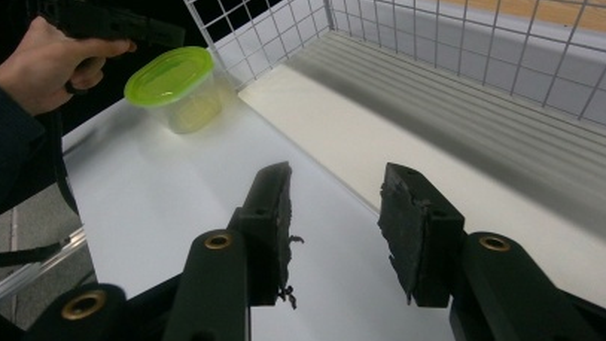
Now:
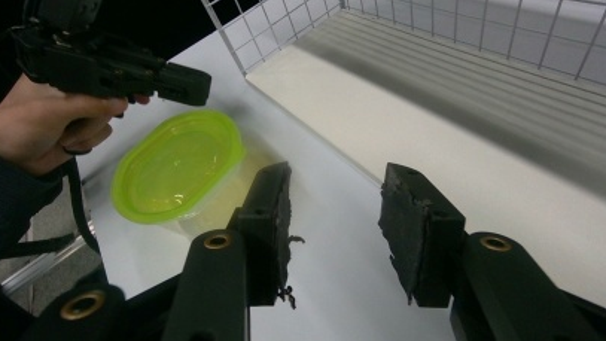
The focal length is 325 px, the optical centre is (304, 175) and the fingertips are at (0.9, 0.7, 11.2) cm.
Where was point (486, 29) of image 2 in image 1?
[463, 54]
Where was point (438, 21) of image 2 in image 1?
[420, 45]
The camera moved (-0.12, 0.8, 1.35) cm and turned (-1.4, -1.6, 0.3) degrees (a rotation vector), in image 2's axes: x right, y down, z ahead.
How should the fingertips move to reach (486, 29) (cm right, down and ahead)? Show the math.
Same point in image 1: (463, 54)
Lens distortion: small, but the shift is too small to rely on once the turn is undone
Estimated depth: about 26.9 cm
Right of the camera: about 15.2 cm
Down from the camera: about -12.3 cm
From the fingertips = (right, down, depth) - fingertips = (15.2, -12.3, 26.9) - (0.9, 0.7, 11.2) = (14.3, -13.0, 15.7) cm
Is that point where the fingertips would close? no
